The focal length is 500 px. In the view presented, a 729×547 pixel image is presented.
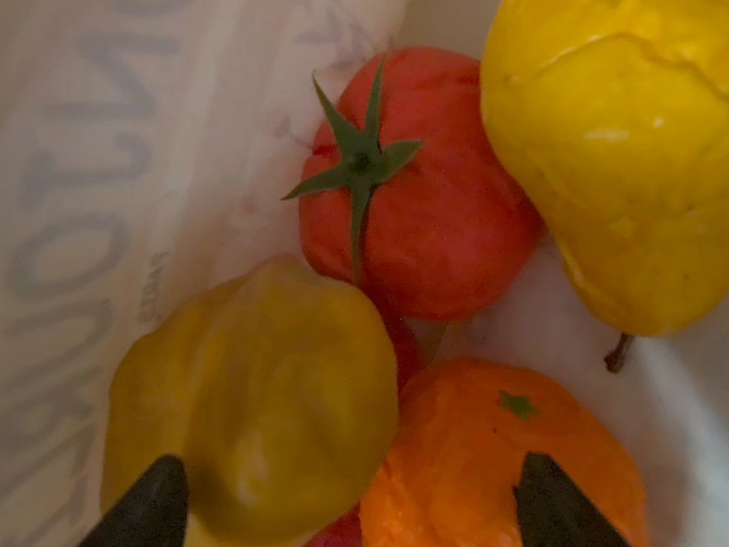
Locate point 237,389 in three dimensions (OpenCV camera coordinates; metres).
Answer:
(-0.028, 0.023, 0.113)

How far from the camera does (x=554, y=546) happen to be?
8.6cm

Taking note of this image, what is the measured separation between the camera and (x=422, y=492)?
0.133m

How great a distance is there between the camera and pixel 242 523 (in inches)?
4.30

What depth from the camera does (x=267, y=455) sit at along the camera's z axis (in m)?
0.109

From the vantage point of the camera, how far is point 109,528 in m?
0.077

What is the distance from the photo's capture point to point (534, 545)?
94 mm

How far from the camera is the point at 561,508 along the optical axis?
0.084m

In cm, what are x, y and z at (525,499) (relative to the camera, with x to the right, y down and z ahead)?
(3.0, 3.8, 9.9)

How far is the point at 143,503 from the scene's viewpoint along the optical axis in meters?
0.083

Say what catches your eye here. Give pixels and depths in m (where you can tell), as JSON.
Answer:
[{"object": "pear", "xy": [685, 96], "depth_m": 0.078}, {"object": "dull yellow fruit", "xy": [263, 410], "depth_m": 0.111}, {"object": "tomato", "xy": [433, 219]}]
